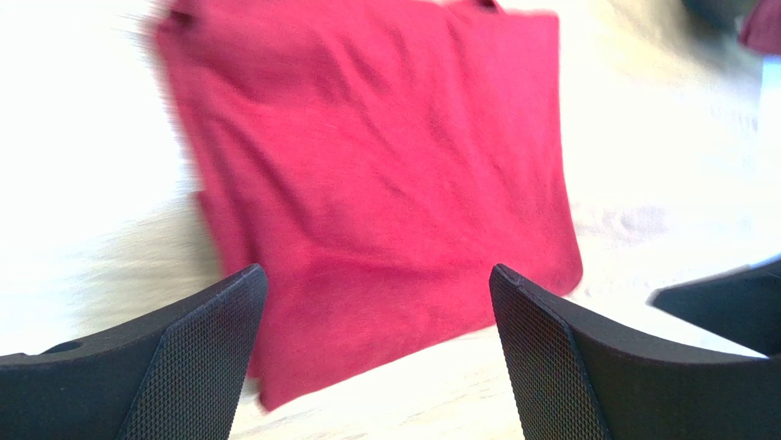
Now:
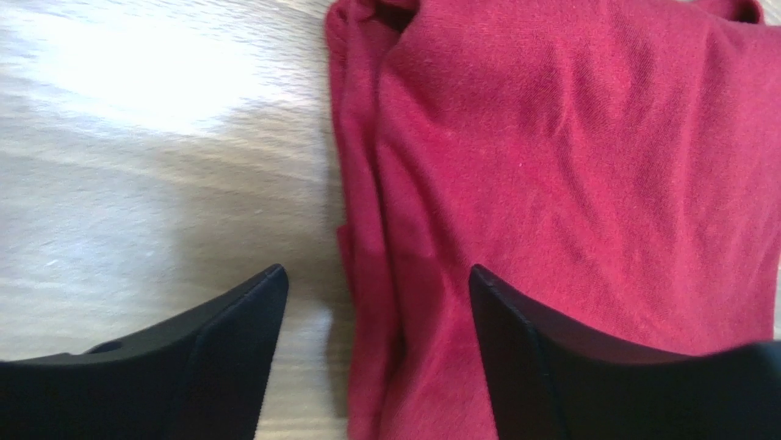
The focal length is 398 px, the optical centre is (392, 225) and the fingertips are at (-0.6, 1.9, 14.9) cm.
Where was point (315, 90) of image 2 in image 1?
[159, 91]
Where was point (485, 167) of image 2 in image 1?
[301, 130]
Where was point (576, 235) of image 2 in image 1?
[391, 174]
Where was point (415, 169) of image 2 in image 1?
[244, 137]
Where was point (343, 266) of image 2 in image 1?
[208, 226]
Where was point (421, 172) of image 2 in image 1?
[249, 139]
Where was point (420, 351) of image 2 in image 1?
[278, 280]
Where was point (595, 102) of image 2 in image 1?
[371, 70]
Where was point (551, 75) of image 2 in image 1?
[326, 53]
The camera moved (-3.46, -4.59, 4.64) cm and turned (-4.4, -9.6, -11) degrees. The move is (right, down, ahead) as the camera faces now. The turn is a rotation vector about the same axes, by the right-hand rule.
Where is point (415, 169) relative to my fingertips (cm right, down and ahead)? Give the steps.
Same point in image 1: (244, 137)
Lens distortion: small
Corrected for the turn = (244, 137) rotated by (4.4, 9.6, 11) degrees = (335, 89)
Disparity in x = 335 - 415 = -80 px
Pixels from centre = 335 - 392 = -57 px
Depth = (focal length * move right - pixels from centre * move ahead) / disparity = (398 * (-3.46) - (-57) * 4.64) / (-80) = (-1377.08 - (-264.48)) / (-80) = -1112.6 / (-80) = 13.9 cm
Right of the camera = (x - centre x) * depth / focal length = (415 - 392) * 13.9 / 398 = 0.8 cm
Down from the camera = (y - centre y) * depth / focal length = (169 - 225) * 13.9 / 398 = -2.0 cm
Offset = (right, down, depth) - fingertips = (0.8, -2.0, 13.9) - (-0.6, 1.9, 14.9) = (1.4, -3.9, -1.0) cm
Between the fingers? no
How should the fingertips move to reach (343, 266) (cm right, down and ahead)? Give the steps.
Same point in image 1: (208, 226)
Lens distortion: small
Corrected for the turn = (208, 226) rotated by (4.4, 9.6, 11) degrees = (288, 169)
Disparity in y = 169 - 266 = -97 px
Pixels from centre = 169 - 225 = -56 px
Depth = (focal length * move down - pixels from centre * move ahead) / disparity = (398 * (-4.59) - (-56) * 4.64) / (-97) = (-1826.82 - (-259.84)) / (-97) = -1566.98 / (-97) = 16.2 cm
Right of the camera = (x - centre x) * depth / focal length = (343 - 392) * 16.2 / 398 = -2.0 cm
Down from the camera = (y - centre y) * depth / focal length = (266 - 225) * 16.2 / 398 = 1.7 cm
Offset = (right, down, depth) - fingertips = (-2.0, 1.7, 16.2) - (-0.6, 1.9, 14.9) = (-1.4, -0.2, 1.3) cm
Between the fingers? maybe
